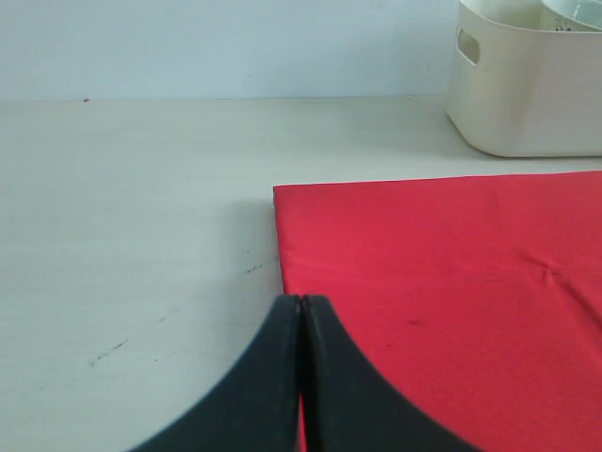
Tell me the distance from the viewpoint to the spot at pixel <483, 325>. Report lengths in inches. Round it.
Close to 12 inches.

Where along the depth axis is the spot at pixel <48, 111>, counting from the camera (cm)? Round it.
62 centimetres.

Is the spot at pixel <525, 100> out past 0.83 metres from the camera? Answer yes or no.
no

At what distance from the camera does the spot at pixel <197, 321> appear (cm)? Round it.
Approximately 33 centimetres.

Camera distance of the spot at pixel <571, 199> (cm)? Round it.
Roughly 41 centimetres from the viewpoint.

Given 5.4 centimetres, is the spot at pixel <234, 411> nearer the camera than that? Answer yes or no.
no

